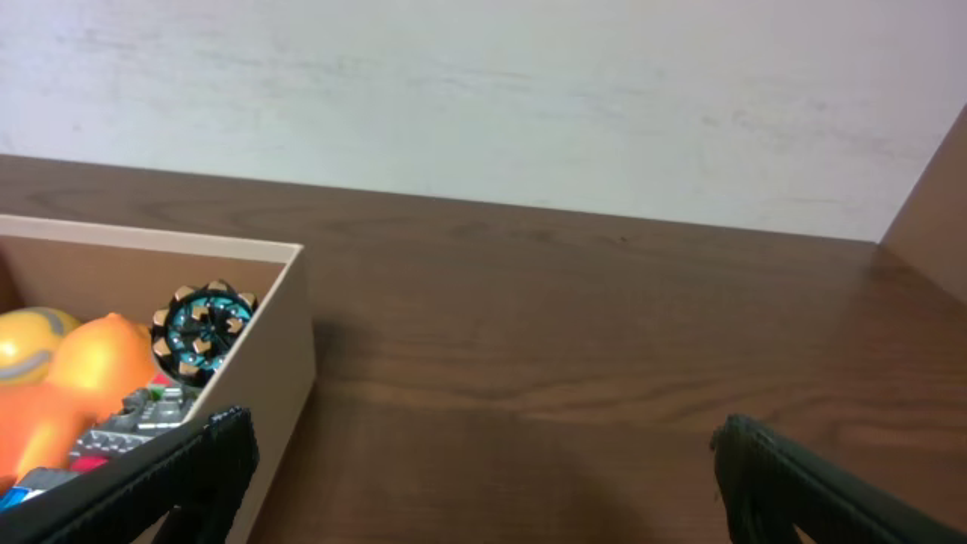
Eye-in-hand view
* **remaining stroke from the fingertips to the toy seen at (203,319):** 122 mm.
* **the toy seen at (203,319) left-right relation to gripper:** Left.
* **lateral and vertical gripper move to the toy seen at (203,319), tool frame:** Left: 128 mm / down: 43 mm.
